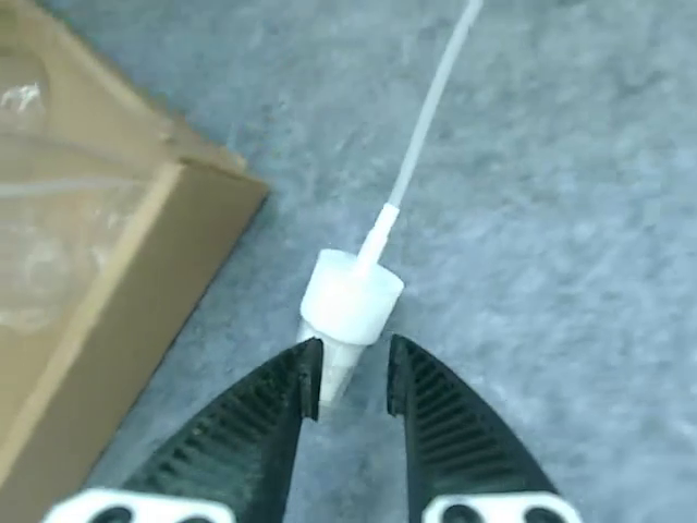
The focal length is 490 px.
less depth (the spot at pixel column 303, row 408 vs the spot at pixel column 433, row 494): the spot at pixel column 433, row 494
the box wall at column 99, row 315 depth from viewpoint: 0.11 m
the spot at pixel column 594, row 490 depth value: 0.12 m
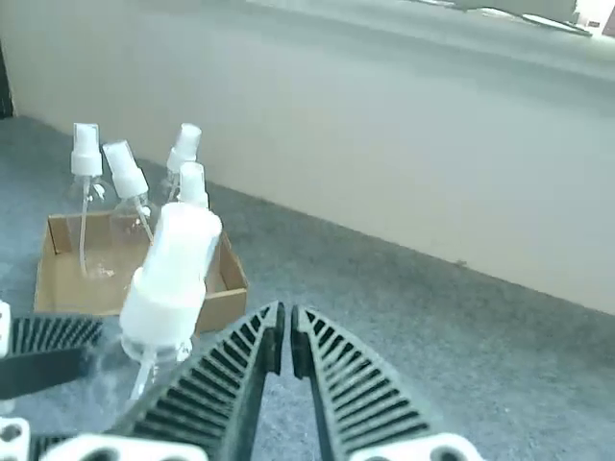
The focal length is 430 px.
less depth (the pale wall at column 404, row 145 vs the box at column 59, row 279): the box
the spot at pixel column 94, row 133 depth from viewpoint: 0.36 m
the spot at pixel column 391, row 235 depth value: 0.54 m
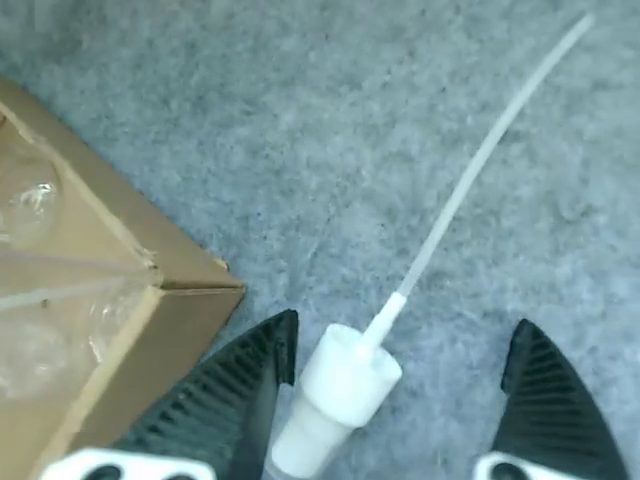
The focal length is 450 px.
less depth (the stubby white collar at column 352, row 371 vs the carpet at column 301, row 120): the stubby white collar
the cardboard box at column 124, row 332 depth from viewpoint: 0.11 m
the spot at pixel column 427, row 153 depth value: 0.13 m
